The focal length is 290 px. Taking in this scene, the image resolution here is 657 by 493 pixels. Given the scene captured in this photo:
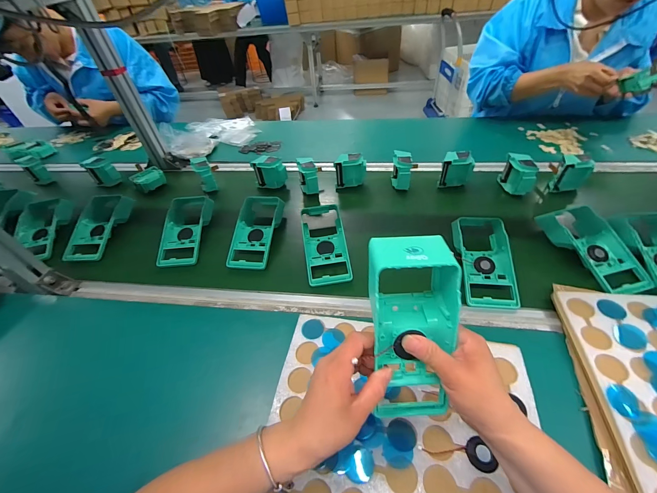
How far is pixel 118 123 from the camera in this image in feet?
3.985

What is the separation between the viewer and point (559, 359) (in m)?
0.419

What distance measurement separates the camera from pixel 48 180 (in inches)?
39.76

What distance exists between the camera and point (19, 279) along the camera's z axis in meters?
0.579

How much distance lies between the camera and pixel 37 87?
47.61 inches

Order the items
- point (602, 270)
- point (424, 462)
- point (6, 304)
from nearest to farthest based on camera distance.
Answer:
point (424, 462)
point (602, 270)
point (6, 304)

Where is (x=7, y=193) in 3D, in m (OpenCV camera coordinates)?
(-0.958, -0.159, 0.869)

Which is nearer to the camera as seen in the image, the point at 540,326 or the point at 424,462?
the point at 424,462

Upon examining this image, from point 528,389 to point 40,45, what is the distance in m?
1.643

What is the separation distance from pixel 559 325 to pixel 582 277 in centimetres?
14.7

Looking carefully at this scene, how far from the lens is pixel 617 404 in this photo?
1.164ft

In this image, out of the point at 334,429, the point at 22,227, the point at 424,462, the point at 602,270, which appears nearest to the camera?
the point at 334,429

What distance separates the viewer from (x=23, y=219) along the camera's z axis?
0.731 metres

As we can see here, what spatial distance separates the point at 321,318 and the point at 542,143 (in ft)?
2.825

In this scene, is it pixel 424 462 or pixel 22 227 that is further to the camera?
pixel 22 227

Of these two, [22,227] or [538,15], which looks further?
[538,15]

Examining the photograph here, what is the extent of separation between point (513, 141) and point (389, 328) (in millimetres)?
893

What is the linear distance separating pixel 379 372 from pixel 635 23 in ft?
4.013

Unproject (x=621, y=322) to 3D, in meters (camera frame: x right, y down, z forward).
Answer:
(0.429, 0.111, 0.427)

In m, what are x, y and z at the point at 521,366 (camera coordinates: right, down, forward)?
(0.266, 0.165, 0.402)

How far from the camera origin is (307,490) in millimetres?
325

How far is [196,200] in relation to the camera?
71.6 centimetres

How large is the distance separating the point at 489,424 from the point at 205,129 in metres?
1.092
